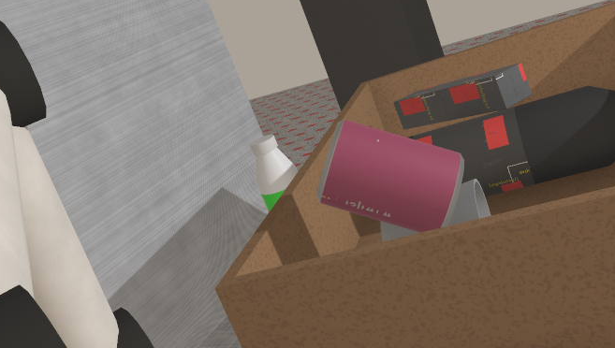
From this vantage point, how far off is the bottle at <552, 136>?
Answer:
From where the picture was taken, the bottle at <552, 136> is about 72.0cm away.
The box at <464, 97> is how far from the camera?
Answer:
The box at <464, 97> is at a depth of 81.4cm.
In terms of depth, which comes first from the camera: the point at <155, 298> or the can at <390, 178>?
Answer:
Of the can at <390, 178> and the point at <155, 298>, the one nearer the lens is the can at <390, 178>.
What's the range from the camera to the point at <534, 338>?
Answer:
The distance between the lens and the point at <534, 338> is 47.2cm.
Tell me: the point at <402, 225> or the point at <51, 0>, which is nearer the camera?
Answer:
Of the point at <51, 0> and the point at <402, 225>, the one nearer the lens is the point at <402, 225>.
